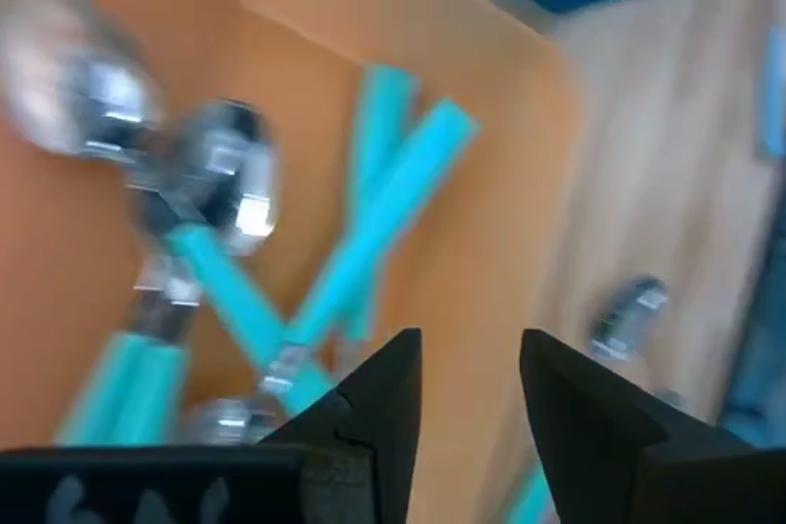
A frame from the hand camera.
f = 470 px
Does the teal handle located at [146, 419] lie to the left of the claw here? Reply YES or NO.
YES
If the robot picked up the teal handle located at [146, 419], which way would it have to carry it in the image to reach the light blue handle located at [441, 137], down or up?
Up
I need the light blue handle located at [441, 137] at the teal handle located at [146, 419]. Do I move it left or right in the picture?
Left
